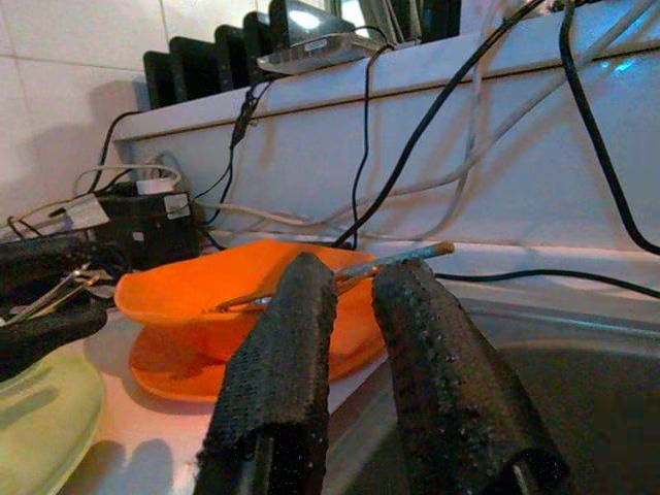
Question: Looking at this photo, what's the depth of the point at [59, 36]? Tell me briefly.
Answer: The range from the camera to the point at [59, 36] is 665 millimeters.

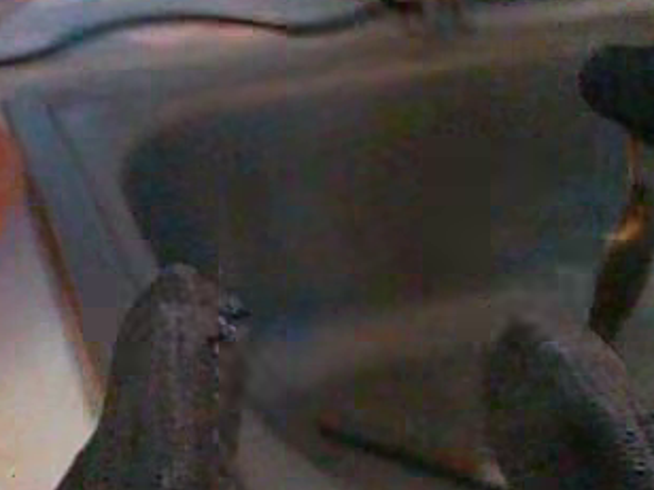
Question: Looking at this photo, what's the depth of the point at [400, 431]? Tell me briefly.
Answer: The range from the camera to the point at [400, 431] is 454 millimeters.

